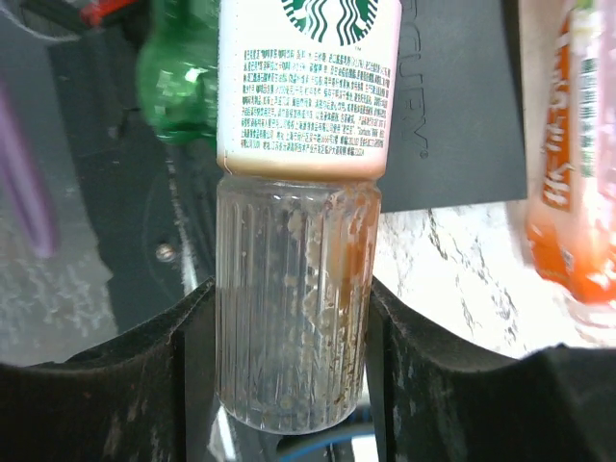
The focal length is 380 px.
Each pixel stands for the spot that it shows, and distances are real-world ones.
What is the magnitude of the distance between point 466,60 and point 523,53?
0.024m

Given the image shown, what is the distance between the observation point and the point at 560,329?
20.3cm

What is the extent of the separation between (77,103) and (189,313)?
192mm

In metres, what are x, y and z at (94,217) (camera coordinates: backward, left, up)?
(-0.236, 0.136, 0.011)

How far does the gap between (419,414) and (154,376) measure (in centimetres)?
5.2

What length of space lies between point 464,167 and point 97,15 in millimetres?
220

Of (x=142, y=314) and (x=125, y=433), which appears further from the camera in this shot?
(x=142, y=314)

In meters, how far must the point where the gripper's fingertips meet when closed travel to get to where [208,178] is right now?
0.105

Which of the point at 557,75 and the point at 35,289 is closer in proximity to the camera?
the point at 557,75

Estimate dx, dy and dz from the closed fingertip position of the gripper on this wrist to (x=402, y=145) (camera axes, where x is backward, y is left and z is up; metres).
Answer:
(-0.032, -0.050, 0.062)

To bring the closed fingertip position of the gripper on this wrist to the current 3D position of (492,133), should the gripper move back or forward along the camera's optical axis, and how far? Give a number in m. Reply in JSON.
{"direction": "forward", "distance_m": 0.024}

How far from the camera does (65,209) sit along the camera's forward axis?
0.238 m

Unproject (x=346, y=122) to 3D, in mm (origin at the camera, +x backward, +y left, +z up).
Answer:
(-100, -9, 30)

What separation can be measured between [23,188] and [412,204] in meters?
0.243

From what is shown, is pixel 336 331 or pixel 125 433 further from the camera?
pixel 336 331

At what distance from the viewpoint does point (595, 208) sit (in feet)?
0.475

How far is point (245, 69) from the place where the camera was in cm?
9.9

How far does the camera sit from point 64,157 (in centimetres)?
23.3

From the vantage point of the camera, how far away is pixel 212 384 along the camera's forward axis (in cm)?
11.7

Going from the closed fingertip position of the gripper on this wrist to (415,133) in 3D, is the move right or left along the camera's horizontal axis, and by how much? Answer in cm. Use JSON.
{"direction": "right", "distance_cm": 5.5}

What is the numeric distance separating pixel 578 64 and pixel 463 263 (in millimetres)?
107

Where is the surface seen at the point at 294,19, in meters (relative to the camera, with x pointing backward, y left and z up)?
(-0.094, 0.004, 0.054)

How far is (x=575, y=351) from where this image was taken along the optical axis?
34 mm

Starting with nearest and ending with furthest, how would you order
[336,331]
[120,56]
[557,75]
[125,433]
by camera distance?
[125,433]
[336,331]
[557,75]
[120,56]

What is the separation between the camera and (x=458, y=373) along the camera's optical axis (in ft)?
0.162

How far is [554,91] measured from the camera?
14.7 centimetres

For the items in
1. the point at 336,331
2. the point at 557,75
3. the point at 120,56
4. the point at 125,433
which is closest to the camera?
the point at 125,433
